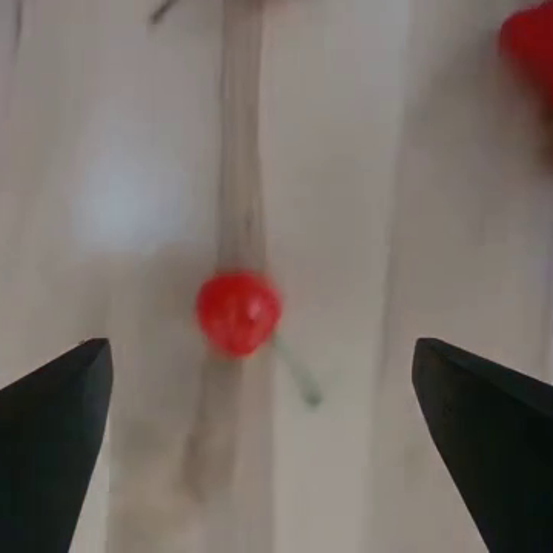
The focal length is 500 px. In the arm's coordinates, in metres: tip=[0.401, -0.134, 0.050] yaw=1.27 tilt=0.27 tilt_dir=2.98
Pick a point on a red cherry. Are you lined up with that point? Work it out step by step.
Red cherry: at (237, 297)
Going straight down, the gripper lands at: (270, 326)
Offset right in the image ≈ -0.009 m
Offset up in the image ≈ 0.010 m
Image right, in the arm's axes = (cos(yaw), sin(yaw)) = (cos(1.27), sin(1.27)) = (0.296, 0.955)
Image up, in the arm's axes = (-sin(yaw), cos(yaw)) = (-0.955, 0.296)
Move = offset right × image right + offset up × image up = -0.009 × (0.296, 0.955) + 0.010 × (-0.955, 0.296) = (-0.012, -0.006) m
Target = tip + move = (0.401, -0.134) + (-0.012, -0.006) = (0.389, -0.140) m
Distance to move = √((-0.012)² + (-0.006)²) = 0.013 m
Lined up (within 0.02 m)? 0.013 < 0.02, so yes
